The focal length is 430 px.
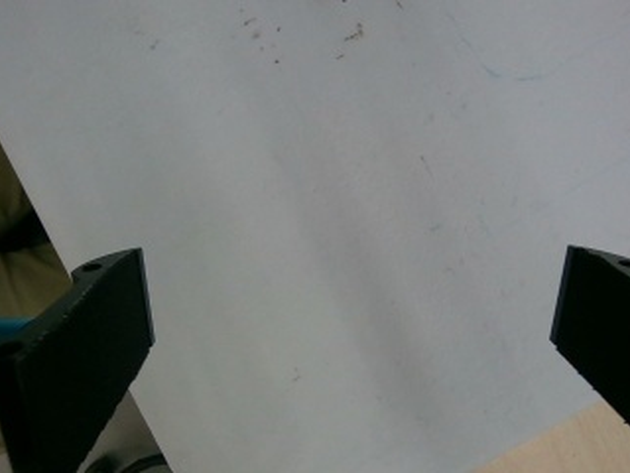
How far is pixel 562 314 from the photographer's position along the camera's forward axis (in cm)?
9.7

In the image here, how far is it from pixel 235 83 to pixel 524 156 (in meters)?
0.19

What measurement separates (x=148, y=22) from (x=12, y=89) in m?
0.10

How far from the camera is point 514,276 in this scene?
0.890 feet

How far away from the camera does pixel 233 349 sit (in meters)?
0.27

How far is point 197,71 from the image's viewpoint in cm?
27.9

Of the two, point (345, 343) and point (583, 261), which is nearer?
point (583, 261)

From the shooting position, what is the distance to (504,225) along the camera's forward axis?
27.2 centimetres

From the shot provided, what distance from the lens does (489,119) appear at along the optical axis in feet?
0.90

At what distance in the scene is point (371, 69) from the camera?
277 mm

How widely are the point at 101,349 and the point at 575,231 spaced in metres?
0.28

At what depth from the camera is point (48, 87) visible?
0.28 metres

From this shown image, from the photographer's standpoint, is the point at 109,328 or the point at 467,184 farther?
the point at 467,184

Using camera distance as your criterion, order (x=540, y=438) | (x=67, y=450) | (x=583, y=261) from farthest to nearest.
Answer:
(x=540, y=438)
(x=583, y=261)
(x=67, y=450)

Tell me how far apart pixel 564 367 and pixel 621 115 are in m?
0.16

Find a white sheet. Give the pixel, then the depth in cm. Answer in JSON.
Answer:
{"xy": [331, 215], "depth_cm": 27.4}

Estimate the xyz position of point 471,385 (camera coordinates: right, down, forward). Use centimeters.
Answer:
(9.8, 9.3, 26.9)

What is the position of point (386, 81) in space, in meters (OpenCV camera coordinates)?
(0.046, -0.100, 0.277)
